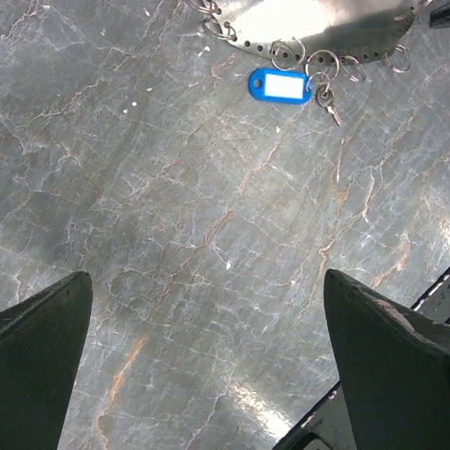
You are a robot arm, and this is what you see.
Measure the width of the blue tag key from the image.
0.8 in
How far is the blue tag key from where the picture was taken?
10.8 in
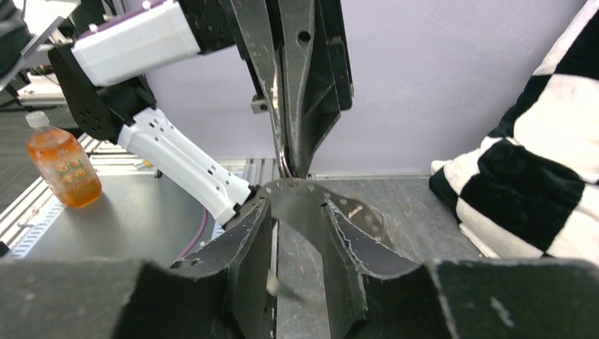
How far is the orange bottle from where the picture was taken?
22.7 in
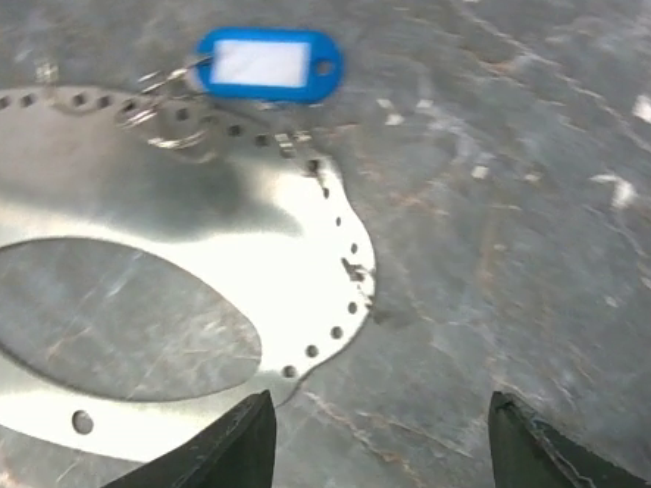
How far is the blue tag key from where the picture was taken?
7.8 in
